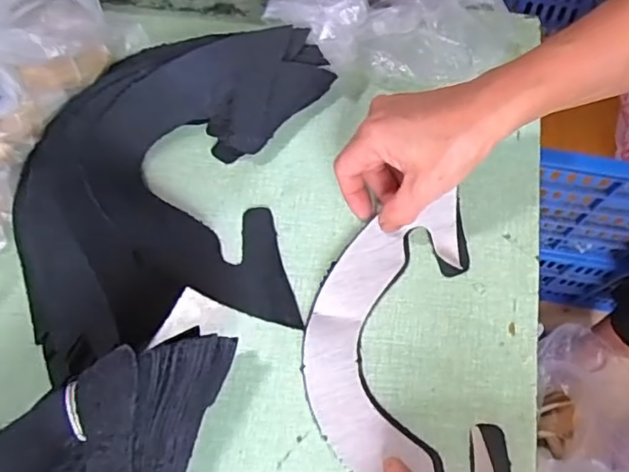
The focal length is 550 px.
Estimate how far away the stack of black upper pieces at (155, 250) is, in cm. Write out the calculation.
Endpoints: (304, 31), (53, 385)
True span ~ 30.2 cm
Apparent span = sqrt((304 - 53)**2 + (385 - 31)**2) = 434 px
Depth = focal length * true span / apparent span = 550 * 30.2 / 434 = 38.3 cm
